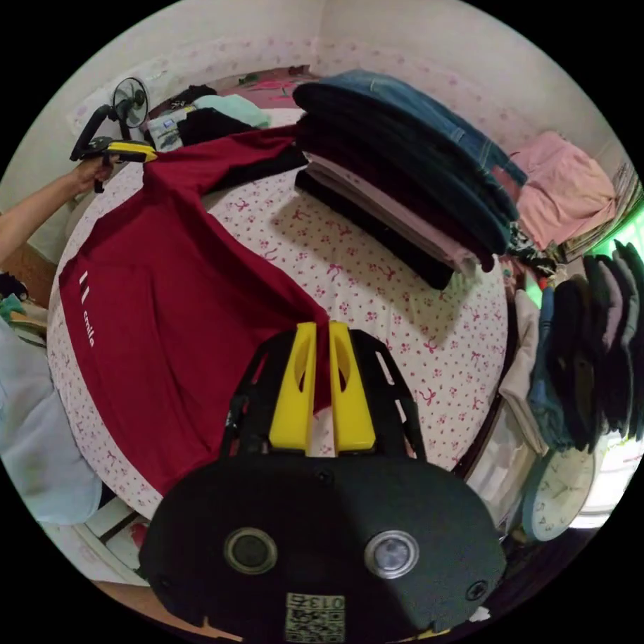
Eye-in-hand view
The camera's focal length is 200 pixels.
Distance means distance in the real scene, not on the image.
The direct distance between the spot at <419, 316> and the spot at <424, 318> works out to 1.0 cm.
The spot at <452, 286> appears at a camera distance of 31.3 cm.
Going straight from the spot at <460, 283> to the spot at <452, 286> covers 2.7 cm.
